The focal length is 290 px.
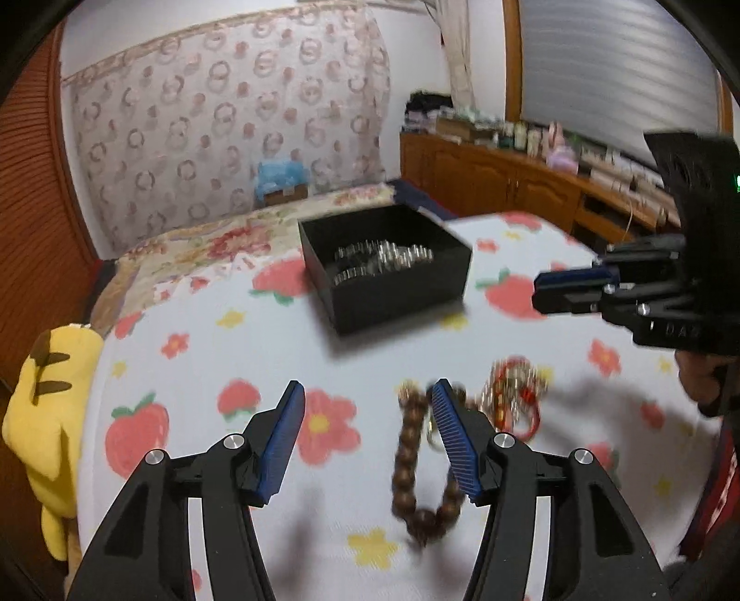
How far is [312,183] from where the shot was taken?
1939 mm

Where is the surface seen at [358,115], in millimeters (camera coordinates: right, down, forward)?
(-84, -1461, 1718)

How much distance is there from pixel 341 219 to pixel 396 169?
2170 millimetres

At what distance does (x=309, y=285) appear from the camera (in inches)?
11.53

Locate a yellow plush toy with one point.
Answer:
[41,416]

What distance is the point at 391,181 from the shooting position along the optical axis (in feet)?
4.761

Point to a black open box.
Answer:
(384,266)

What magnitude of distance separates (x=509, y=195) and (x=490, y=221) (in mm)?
1187

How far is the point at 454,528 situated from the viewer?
12.3cm

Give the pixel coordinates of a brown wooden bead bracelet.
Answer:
(412, 467)

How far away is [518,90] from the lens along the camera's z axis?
1275 millimetres

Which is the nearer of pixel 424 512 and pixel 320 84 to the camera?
pixel 424 512

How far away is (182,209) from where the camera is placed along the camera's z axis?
1589mm

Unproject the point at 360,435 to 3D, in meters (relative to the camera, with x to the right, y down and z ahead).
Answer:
(-0.006, 0.078, 0.172)

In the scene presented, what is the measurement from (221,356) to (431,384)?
176mm

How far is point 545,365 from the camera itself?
0.203 meters

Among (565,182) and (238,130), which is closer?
(565,182)

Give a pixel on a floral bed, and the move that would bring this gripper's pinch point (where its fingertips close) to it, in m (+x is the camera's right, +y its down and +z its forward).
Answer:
(222, 240), offset (-0.615, -0.343, 0.917)

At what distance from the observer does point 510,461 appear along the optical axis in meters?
0.066

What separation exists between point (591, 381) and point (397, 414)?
0.173 meters

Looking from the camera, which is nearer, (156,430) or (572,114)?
(156,430)
